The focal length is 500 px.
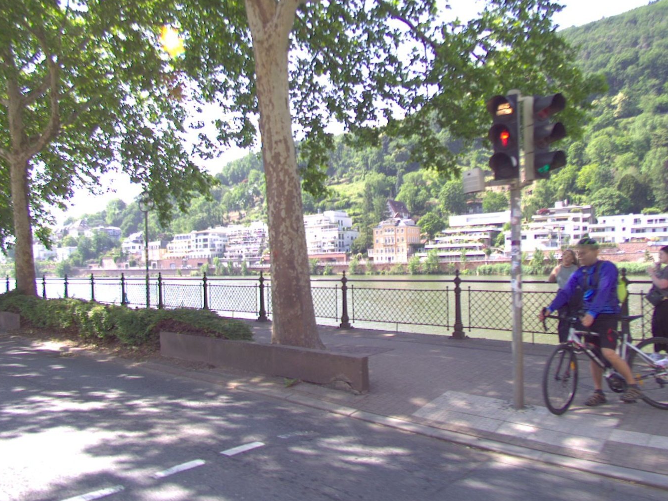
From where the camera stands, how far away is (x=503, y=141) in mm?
4996

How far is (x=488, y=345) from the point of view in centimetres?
900

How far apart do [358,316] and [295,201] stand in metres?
3.79

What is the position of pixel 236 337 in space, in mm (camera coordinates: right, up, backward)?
(-1515, -1305, -7581)

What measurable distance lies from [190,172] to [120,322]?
1017 cm

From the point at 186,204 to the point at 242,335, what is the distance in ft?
43.4

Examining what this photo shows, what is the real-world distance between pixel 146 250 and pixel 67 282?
749 cm

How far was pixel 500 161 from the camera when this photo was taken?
514 cm

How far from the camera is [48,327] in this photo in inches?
468

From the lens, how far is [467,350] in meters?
8.65

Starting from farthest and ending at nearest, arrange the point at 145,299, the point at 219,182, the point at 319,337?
1. the point at 219,182
2. the point at 145,299
3. the point at 319,337

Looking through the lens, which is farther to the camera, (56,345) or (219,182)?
(219,182)

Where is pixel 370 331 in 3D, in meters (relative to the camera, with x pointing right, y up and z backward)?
(0.80, -1.77, -11.04)

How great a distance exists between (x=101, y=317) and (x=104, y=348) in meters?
0.64

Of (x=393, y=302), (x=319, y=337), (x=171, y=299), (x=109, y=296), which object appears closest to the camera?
(x=319, y=337)

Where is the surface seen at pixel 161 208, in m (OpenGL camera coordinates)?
(-6.94, 1.65, -19.78)

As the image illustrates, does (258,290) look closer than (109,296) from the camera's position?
Yes

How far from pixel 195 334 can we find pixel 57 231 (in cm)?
3324

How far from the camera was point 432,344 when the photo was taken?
9239 millimetres

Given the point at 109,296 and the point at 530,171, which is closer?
the point at 530,171

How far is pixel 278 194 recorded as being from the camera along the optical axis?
817 cm

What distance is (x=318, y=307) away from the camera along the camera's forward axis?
806 centimetres

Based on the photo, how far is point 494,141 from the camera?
5096 millimetres
